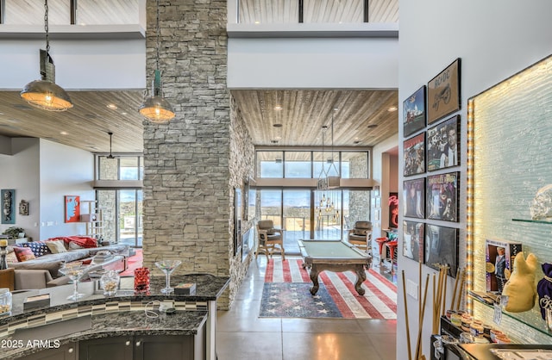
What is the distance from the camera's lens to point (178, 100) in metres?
4.43

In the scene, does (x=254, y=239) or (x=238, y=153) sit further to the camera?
(x=254, y=239)

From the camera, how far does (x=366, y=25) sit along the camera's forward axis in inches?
165

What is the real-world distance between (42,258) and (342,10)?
840 centimetres

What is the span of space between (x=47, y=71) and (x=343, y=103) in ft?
14.3

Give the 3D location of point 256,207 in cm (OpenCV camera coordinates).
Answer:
(-69, 99, 928)

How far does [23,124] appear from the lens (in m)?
6.79

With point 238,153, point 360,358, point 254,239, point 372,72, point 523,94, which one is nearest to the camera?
point 523,94

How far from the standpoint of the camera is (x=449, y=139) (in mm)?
1908

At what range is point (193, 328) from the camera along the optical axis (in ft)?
6.57

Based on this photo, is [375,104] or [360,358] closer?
[360,358]

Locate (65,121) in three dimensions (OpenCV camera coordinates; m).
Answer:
(-5.12, -1.44, 6.39)

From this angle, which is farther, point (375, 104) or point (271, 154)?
point (271, 154)

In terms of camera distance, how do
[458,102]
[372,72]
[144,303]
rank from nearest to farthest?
1. [458,102]
2. [144,303]
3. [372,72]

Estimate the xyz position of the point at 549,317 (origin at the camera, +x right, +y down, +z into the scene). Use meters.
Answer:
(1.16, 0.58, 1.11)

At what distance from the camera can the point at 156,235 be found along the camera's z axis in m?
4.38

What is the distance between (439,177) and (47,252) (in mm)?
9098

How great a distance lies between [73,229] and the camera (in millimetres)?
9828

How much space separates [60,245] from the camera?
23.6ft

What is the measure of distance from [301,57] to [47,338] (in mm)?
4528

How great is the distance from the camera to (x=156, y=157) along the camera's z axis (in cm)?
444

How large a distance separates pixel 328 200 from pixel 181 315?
6.50 meters

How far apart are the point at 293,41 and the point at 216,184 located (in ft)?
8.90
